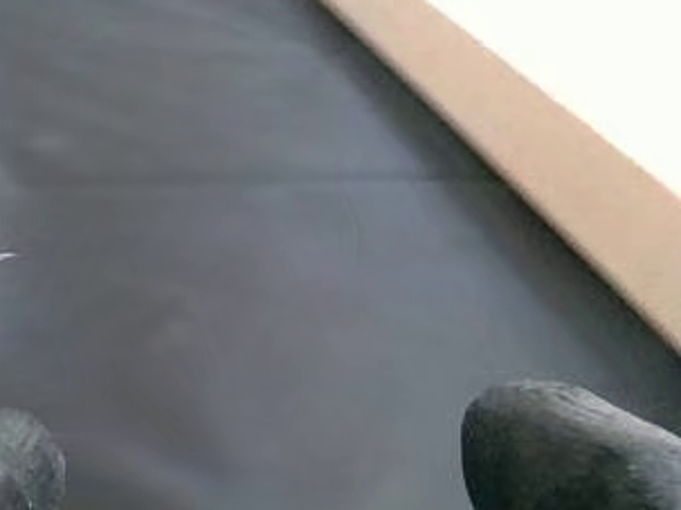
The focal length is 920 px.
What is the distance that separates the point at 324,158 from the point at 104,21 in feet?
0.50

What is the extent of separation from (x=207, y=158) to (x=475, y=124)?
10.4 cm

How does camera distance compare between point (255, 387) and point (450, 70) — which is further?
point (450, 70)

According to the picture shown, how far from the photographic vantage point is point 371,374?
25.6cm

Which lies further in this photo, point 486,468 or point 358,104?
point 358,104

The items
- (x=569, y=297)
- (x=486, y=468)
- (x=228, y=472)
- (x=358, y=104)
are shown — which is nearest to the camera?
(x=486, y=468)

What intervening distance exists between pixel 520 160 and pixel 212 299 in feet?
0.44

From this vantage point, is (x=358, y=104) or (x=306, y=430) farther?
(x=358, y=104)

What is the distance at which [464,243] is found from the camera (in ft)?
1.05

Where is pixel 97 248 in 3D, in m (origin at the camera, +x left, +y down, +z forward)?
(0.077, -0.002, 0.284)

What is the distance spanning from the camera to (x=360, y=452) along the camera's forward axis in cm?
22.9

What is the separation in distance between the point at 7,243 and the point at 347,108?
169mm

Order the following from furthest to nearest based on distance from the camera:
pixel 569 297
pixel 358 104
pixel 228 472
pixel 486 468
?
pixel 358 104, pixel 569 297, pixel 228 472, pixel 486 468

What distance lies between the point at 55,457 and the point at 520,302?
8.64 inches

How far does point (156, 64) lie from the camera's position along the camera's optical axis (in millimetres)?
406

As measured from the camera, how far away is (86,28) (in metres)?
0.43

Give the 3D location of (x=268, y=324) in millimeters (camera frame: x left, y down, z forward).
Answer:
(21, 20, 267)

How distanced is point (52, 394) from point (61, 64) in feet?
0.68

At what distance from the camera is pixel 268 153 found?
35.2 centimetres

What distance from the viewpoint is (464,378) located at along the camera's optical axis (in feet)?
0.85

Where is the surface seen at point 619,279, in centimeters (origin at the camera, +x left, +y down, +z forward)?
(-8.7, 0.9, 30.8)

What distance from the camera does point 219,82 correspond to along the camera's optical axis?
39.9 centimetres

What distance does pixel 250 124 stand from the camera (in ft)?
1.22
